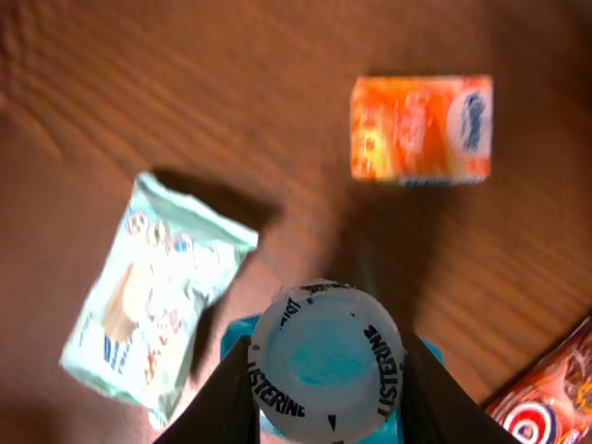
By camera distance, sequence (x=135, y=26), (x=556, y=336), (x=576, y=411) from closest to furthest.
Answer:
(x=576, y=411)
(x=556, y=336)
(x=135, y=26)

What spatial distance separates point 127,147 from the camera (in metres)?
0.253

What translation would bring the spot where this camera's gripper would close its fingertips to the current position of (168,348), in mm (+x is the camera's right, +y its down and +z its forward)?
(-71, 32, 119)

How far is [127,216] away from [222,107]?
8.5cm

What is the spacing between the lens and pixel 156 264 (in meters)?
0.215

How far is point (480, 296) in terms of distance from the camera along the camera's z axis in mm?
235

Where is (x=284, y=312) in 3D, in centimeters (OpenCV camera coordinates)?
(-0.2, 1.8, 8.0)

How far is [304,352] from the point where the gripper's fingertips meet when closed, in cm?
1.9

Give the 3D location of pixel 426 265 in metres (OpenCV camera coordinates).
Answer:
(0.079, 0.026, 0.237)

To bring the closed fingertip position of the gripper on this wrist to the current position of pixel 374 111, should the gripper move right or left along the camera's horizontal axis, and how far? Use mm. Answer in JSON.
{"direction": "right", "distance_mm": 38}

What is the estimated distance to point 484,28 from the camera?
0.235m

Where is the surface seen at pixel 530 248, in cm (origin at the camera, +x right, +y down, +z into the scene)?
(14.1, 1.6, 23.2)

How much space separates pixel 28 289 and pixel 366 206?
21.8 centimetres

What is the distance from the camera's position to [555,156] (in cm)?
23.1

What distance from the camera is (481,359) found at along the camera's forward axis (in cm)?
23.5

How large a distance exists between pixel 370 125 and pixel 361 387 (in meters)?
0.166

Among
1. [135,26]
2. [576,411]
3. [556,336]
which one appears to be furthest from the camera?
[135,26]

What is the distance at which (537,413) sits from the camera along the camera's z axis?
0.213 metres

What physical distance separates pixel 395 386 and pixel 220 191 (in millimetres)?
191

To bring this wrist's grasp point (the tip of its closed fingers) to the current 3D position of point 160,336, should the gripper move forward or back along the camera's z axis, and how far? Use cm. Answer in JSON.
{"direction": "forward", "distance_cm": 11.8}

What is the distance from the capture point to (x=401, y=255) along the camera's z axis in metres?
0.239

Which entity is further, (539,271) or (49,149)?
(49,149)

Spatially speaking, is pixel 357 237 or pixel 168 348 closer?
pixel 168 348

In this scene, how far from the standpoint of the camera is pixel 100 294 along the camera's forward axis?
225 mm

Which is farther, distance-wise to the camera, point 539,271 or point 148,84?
point 148,84

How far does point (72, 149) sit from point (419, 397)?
0.259 m

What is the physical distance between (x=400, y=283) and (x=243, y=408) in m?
0.183
